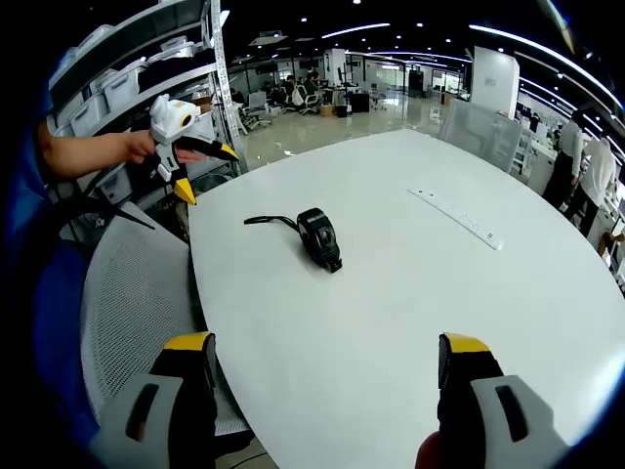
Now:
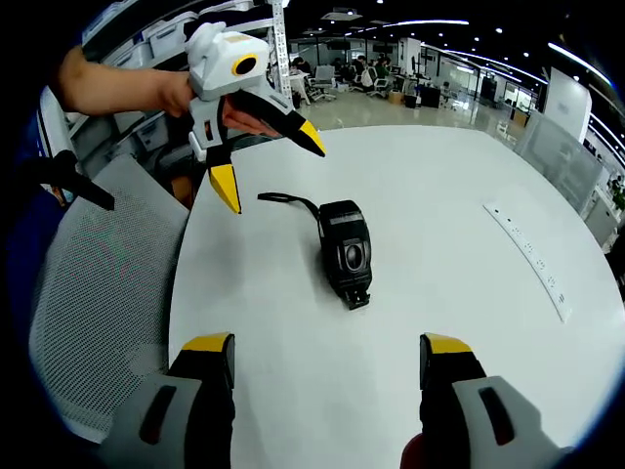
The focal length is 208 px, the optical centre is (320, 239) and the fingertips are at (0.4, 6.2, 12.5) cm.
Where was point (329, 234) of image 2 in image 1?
[309, 228]
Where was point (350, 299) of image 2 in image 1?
[330, 265]
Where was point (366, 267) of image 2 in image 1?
[334, 242]
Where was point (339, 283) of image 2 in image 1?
[320, 257]
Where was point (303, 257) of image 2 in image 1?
[291, 251]
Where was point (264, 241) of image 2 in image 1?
[259, 250]
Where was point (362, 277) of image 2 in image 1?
[333, 249]
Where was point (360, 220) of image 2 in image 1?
[324, 216]
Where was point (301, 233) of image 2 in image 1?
[285, 238]
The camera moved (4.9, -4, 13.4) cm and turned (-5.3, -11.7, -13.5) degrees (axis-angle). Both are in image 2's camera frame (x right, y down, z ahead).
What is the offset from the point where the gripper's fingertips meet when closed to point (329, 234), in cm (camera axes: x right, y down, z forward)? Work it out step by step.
Same point in image 1: (309, 228)
Lens distortion: small
Without the rotation = (309, 228) rotated by (5.3, 11.7, 13.5) degrees = (357, 211)
Disparity in x = 357 − 329 = 28 px
Pixels from centre = 357 − 320 = 37 px
Depth = (focal length × move right − pixels from centre × move ahead) / disparity = (208 × 4.9 − 37 × 13.4) / 28 = (1019.2 − 495.8) / 28 = 523.4 / 28 = 18.7 cm
Right of the camera = (x − centre x) × depth / focal length = (329 − 320) × 18.7 / 208 = 0.8 cm
Down from the camera = (y − centre y) × depth / focal length = (234 − 239) × 18.7 / 208 = -0.4 cm
Offset = (right, down, depth) − fingertips = (0.8, -0.4, 18.7) − (0.4, 6.2, 12.5) = (0.4, -6.6, 6.2) cm
Is that point where the fingertips would close? no
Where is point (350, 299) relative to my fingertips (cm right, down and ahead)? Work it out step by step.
Same point in image 1: (330, 265)
Lens distortion: small
Without the rotation = (330, 265) rotated by (5.3, 11.7, 13.5) degrees = (369, 253)
Disparity in y = 253 − 299 = -46 px
Pixels from centre = 253 − 239 = 14 px
Depth = (focal length × move down − pixels from centre × move ahead) / disparity = (208 × (-4) − 14 × 13.4) / (-46) = (-832 − 187.6) / (-46) = -1019.6 / (-46) = 22.2 cm
Right of the camera ≈ 3.4 cm
Down from the camera ≈ 6.6 cm
Offset = (right, down, depth) − fingertips = (3.4, 6.6, 22.2) − (0.4, 6.2, 12.5) = (3.0, 0.4, 9.7) cm
Is that point where the fingertips would close? no
